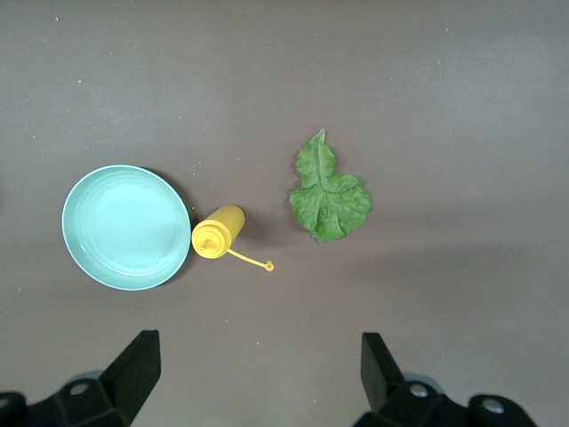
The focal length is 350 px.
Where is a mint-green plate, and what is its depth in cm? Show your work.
Pixel: (125, 226)
Edge pixels: (126, 165), (126, 290)
Size in the image = 290 - 165 = 125 px
Real size ≈ 19.7 cm
Depth = focal length × real size / size in the image = 350 × 19.7 / 125 = 55.2 cm
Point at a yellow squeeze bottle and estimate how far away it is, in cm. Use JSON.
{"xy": [217, 234], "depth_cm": 39.9}
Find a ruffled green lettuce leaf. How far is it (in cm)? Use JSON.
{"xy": [326, 190], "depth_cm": 52.9}
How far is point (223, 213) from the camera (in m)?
0.467
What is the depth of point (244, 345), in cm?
59.2
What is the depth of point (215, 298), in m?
0.575
